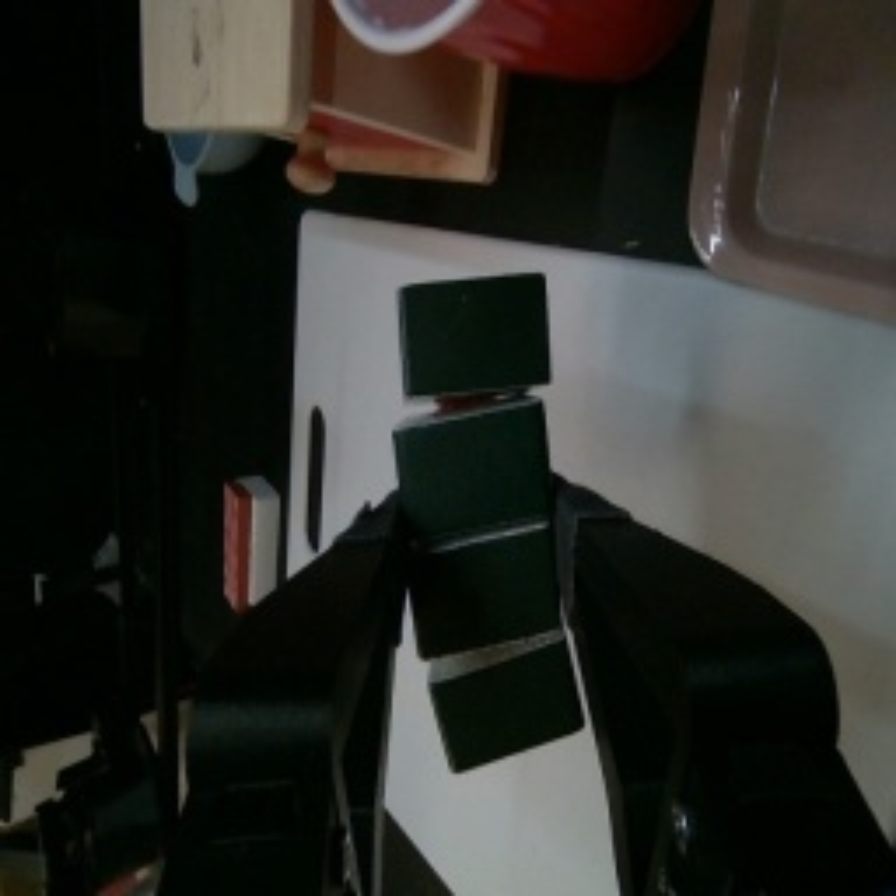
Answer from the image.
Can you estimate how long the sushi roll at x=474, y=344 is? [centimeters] 3.5cm.
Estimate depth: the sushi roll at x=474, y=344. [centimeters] 13.0cm.
